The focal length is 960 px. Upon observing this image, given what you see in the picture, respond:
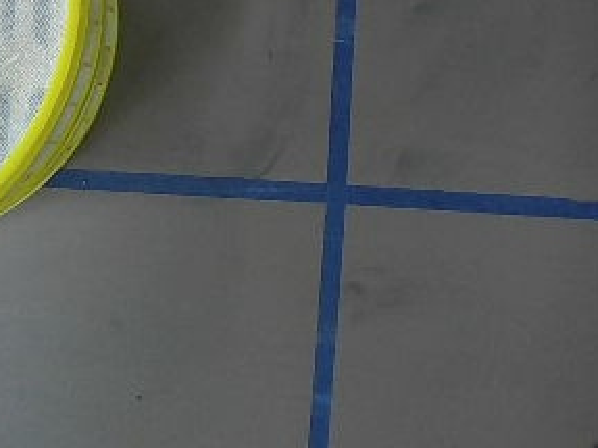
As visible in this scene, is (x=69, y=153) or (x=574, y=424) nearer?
(x=69, y=153)

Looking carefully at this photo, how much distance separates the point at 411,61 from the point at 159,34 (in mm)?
127

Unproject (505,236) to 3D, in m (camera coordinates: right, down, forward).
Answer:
(0.103, 0.005, 0.497)

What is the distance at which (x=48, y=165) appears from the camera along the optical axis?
0.404 m

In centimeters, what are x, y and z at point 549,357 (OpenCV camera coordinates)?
(12.5, 6.6, 50.7)

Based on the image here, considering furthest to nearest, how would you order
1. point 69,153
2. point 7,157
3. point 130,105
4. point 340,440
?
point 340,440 > point 130,105 > point 69,153 > point 7,157

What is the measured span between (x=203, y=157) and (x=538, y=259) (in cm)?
17.6

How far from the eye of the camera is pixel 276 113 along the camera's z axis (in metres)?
0.480

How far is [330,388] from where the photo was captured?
1.647 ft

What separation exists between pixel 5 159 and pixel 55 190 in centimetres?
9.5

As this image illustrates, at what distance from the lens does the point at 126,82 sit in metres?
0.473

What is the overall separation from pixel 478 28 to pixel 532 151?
6.7 cm

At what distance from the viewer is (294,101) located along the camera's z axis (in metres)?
0.480

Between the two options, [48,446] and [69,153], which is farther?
[48,446]

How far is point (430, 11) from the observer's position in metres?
0.478

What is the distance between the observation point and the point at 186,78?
18.69 inches

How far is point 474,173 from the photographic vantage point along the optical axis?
49.1 cm

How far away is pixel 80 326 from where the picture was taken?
49.0 centimetres

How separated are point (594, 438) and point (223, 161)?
0.766 feet

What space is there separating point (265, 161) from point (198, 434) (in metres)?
0.143

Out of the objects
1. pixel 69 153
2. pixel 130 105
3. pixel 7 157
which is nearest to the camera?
pixel 7 157

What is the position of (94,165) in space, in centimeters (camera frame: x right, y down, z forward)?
(-10.3, -2.9, 47.8)
